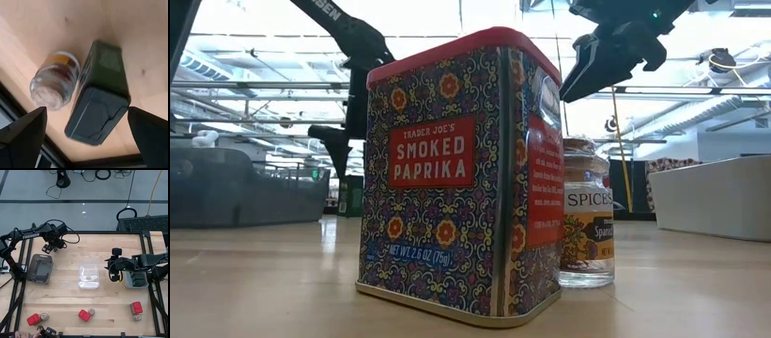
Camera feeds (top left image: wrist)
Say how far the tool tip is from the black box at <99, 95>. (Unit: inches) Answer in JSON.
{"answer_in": 0.9}
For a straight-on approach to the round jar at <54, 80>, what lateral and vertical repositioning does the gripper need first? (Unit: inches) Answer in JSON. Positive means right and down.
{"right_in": -1.1, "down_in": -0.6}
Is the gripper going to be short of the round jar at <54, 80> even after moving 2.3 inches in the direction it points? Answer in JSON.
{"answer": false}
